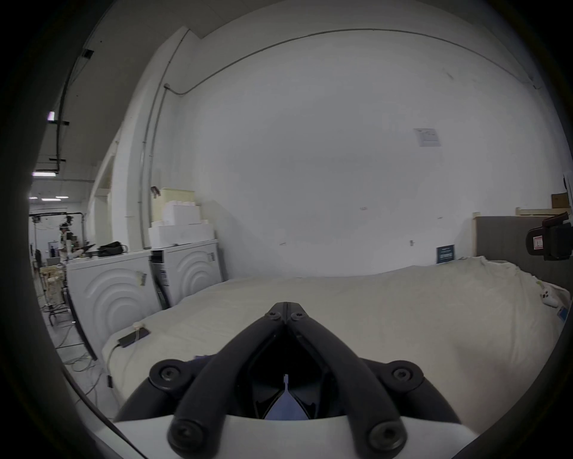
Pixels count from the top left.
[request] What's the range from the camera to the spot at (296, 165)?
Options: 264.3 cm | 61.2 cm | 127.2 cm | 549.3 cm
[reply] 127.2 cm
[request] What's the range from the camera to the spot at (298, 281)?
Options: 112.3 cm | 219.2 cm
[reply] 112.3 cm
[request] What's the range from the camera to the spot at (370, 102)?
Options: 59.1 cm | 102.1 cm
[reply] 102.1 cm
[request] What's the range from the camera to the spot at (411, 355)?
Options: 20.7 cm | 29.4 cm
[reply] 29.4 cm
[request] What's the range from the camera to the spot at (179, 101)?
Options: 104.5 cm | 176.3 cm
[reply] 176.3 cm
